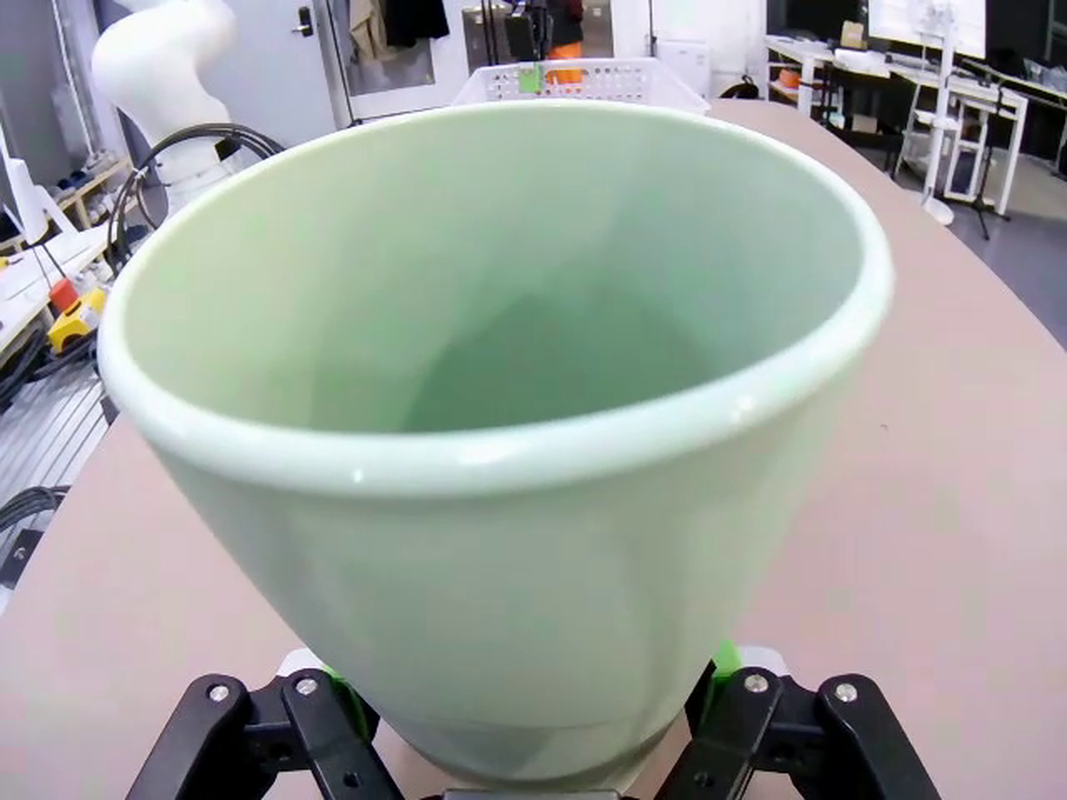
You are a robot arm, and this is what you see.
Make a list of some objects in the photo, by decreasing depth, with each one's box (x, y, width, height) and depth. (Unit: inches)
- white desk: [765, 35, 69, 82], 85.9 in
- white desk: [890, 63, 139, 152], 79.3 in
- white desk: [0, 225, 107, 135], 30.3 in
- white plastic basket: [453, 58, 257, 57], 24.6 in

